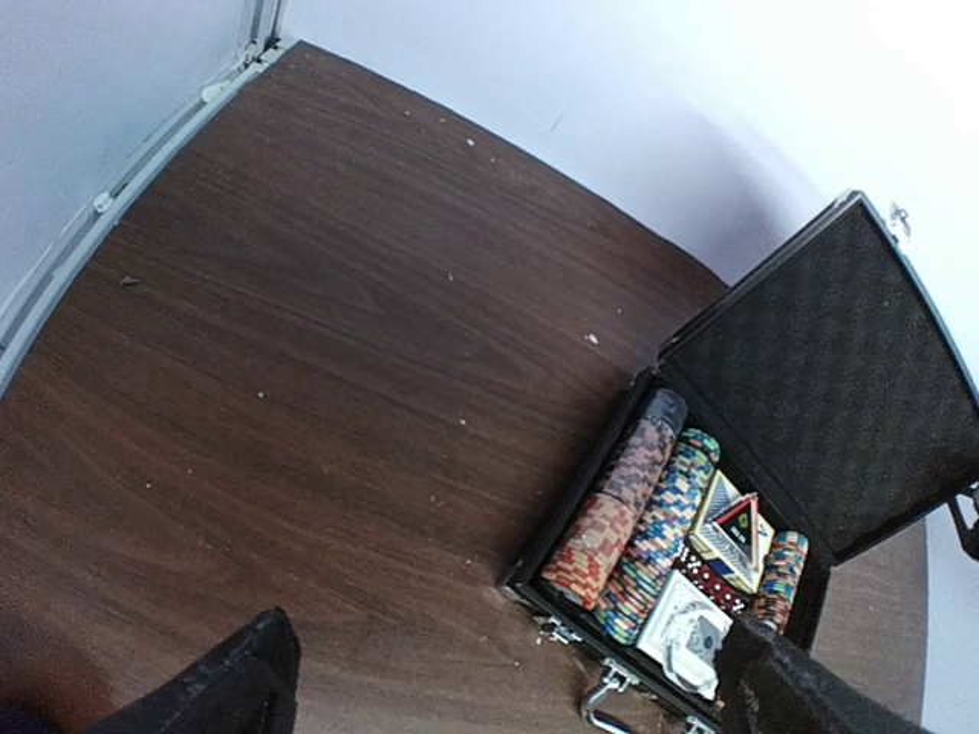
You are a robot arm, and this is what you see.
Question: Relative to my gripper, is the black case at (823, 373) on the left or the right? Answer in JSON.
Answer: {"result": "right"}

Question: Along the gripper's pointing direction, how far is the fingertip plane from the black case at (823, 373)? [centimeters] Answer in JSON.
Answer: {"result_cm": 26.6}

